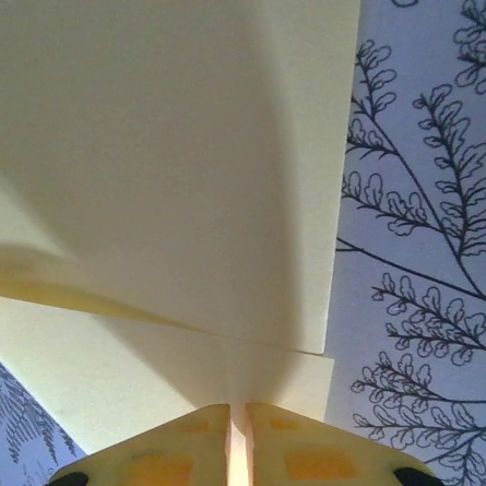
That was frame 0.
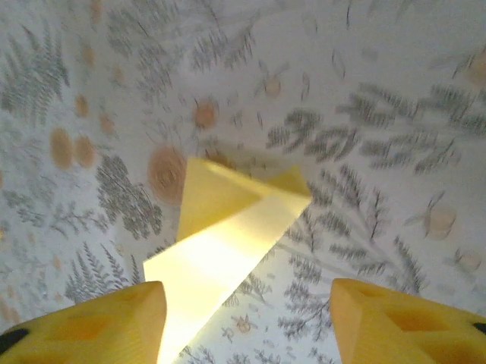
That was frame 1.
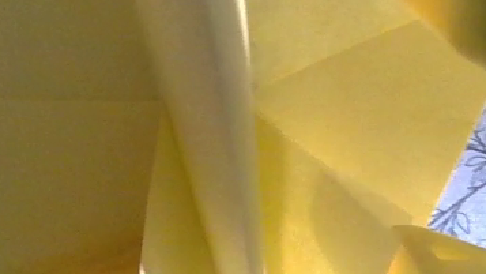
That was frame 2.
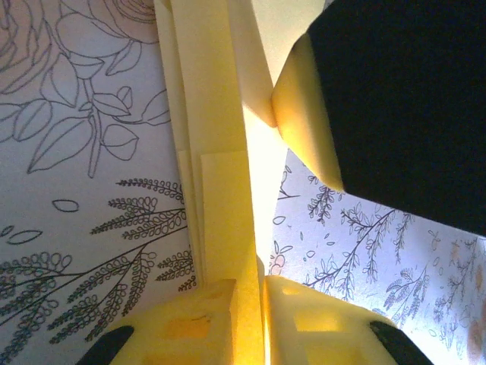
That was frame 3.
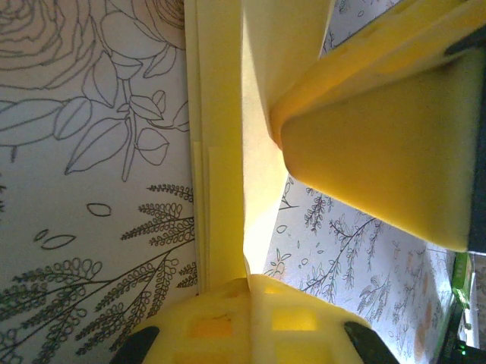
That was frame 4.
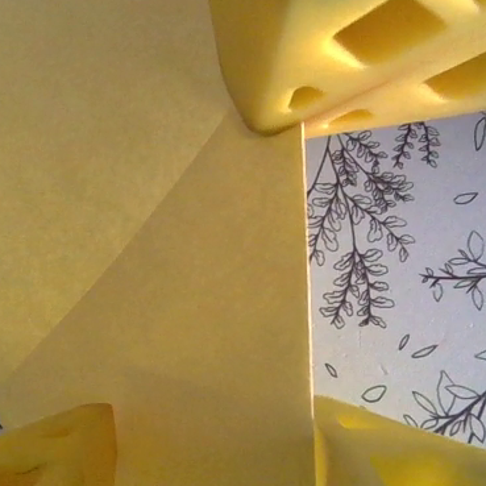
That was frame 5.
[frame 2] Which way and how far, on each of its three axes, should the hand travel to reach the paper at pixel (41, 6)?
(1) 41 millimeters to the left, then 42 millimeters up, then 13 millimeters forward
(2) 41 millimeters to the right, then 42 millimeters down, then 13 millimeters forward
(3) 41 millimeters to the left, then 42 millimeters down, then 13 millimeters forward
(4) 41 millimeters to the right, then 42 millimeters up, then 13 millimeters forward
(1) 41 millimeters to the left, then 42 millimeters up, then 13 millimeters forward
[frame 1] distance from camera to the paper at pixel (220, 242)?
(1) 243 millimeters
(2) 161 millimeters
(2) 161 millimeters
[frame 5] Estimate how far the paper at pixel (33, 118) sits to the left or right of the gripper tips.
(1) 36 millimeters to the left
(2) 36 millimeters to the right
(1) 36 millimeters to the left
